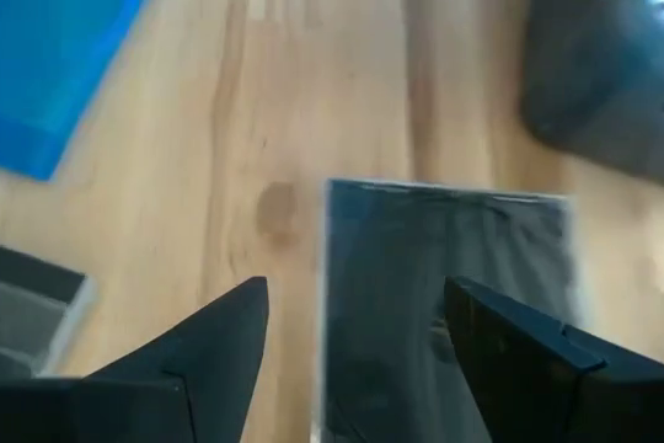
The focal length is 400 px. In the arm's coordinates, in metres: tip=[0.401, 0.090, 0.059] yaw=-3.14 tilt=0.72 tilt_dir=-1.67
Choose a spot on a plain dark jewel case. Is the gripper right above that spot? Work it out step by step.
Plain dark jewel case: pixel (390, 295)
Going straight down, the gripper lands at: (335, 319)
Offset right in the picture ≈ 0.025 m
Offset up in the picture ≈ 0.011 m
Picture right, in the arm's axes = (cos(yaw), sin(yaw)) = (cos(-3.14), sin(-3.14)) = (-1.000, -0.002)
Picture up, in the arm's axes = (-sin(yaw), cos(yaw)) = (0.002, -1.000)
Move = offset right × picture right + offset up × picture up = 0.025 × (-1.000, -0.002) + 0.011 × (0.002, -1.000) = (-0.025, -0.011) m
New position = tip + move = (0.401, 0.090) + (-0.025, -0.011) = (0.376, 0.079) m
Length of the move = √((-0.025)² + (-0.011)²) = 0.027 m
Lined up (within 0.02 m)? 0.027 ≥ 0.02, so no
